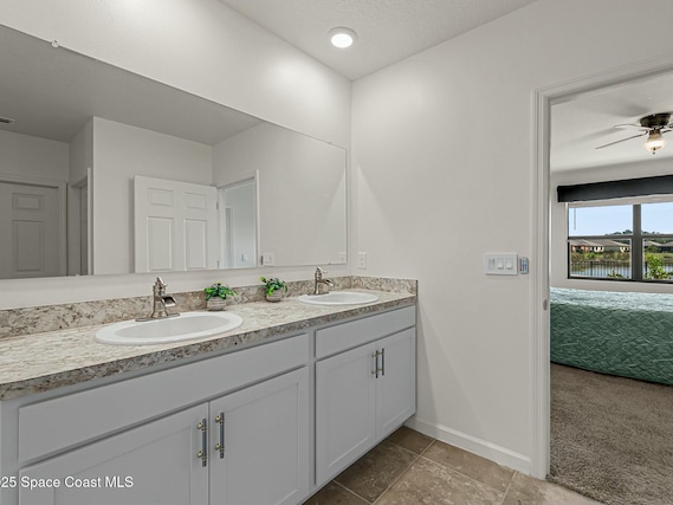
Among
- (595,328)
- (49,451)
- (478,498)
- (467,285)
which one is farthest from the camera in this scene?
(595,328)

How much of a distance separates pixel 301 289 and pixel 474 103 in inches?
60.7

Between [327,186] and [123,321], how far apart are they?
1477 millimetres

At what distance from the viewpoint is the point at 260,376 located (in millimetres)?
1319

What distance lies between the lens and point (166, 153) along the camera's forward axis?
1682 mm

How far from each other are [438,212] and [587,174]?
444 cm

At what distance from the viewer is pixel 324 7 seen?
1.83 metres

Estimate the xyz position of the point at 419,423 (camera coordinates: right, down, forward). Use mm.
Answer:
(543, 1117, 2208)

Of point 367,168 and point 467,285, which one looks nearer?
point 467,285

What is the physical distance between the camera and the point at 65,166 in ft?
4.58

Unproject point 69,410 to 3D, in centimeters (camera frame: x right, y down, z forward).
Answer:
(-67, 40, 90)

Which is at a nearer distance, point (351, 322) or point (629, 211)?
point (351, 322)

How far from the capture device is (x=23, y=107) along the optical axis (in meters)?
1.33

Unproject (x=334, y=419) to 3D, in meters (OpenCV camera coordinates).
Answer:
(-0.01, 0.79, 1.62)

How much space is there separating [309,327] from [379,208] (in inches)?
46.9

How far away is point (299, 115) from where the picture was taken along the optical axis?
7.37 feet

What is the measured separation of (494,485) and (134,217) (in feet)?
7.03

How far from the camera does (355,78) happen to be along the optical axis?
2555mm

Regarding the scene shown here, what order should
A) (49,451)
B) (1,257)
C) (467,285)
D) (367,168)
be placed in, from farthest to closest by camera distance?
1. (367,168)
2. (467,285)
3. (1,257)
4. (49,451)

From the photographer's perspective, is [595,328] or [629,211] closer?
[595,328]

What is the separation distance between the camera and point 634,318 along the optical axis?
9.48 ft

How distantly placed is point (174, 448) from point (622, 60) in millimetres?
2364

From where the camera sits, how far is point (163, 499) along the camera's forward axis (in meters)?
1.06
